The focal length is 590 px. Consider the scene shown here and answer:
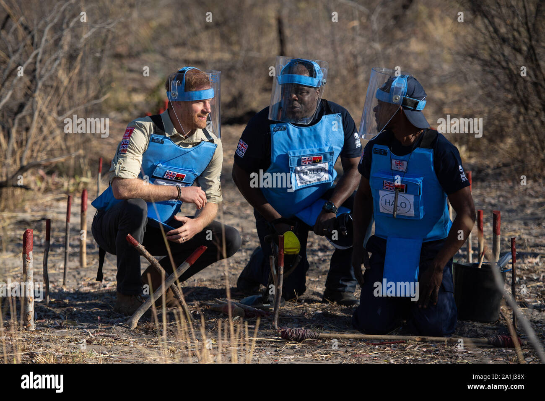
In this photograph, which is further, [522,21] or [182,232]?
[522,21]

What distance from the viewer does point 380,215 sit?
13.1 ft

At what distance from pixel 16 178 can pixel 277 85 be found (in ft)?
13.3

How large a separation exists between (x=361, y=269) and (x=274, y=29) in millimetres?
10159

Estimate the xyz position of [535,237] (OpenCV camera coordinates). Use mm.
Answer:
(2597, 367, 5859)

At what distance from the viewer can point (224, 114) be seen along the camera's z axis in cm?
1241

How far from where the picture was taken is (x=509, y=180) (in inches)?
310

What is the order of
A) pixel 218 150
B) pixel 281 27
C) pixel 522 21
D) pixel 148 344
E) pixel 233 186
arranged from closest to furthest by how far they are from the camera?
pixel 148 344 < pixel 218 150 < pixel 522 21 < pixel 233 186 < pixel 281 27

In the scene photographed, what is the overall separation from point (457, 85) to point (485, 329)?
30.6 ft

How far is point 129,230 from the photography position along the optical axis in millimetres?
4043

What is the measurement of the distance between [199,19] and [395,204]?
1095cm

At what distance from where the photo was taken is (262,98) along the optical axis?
41.9 ft

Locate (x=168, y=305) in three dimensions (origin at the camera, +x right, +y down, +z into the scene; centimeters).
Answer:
(-78, 78, 443)

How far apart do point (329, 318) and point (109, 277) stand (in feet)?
6.84

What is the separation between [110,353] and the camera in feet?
11.3

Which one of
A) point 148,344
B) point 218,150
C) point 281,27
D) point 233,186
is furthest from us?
point 281,27

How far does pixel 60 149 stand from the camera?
8.49 m

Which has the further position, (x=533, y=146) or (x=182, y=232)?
(x=533, y=146)

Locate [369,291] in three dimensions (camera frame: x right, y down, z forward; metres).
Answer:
(0.66, 0.61, 3.99)

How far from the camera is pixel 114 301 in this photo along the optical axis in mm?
4609

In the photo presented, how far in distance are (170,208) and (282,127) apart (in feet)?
3.36

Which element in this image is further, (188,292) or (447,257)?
(188,292)

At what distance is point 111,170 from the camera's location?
4102mm
